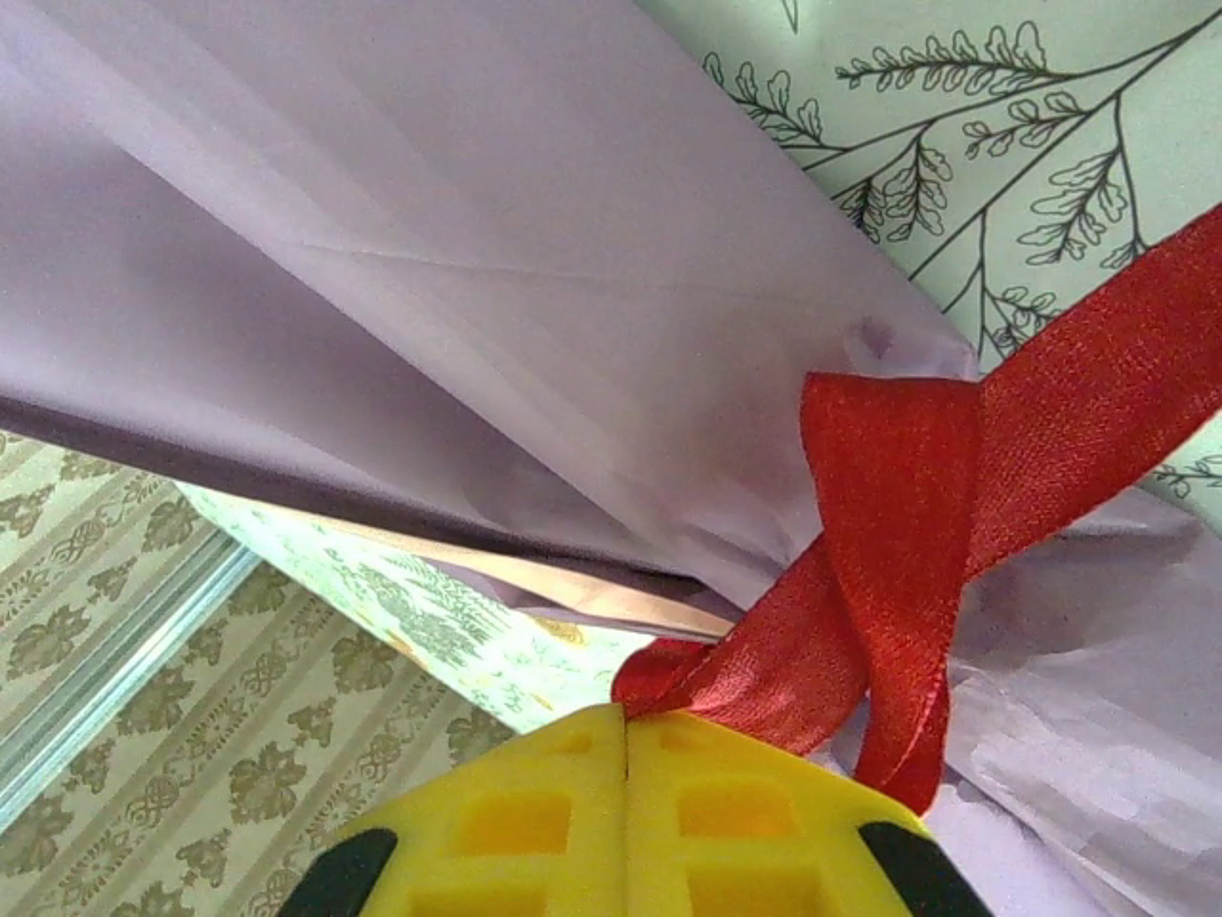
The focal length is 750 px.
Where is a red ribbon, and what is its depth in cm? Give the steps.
Pixel: (944, 476)
Opposite edges: (809, 377), (1035, 541)
Apparent size = √((1035 − 809)² + (541 − 377)²) = 279 px
Physical size ≈ 3.1 cm
Distance from the camera = focal length × physical size / apparent size = 750 × 3.1 / 279 = 8.3 cm
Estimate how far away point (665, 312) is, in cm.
9.4
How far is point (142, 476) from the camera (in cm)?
62.4
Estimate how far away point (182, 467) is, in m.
0.112
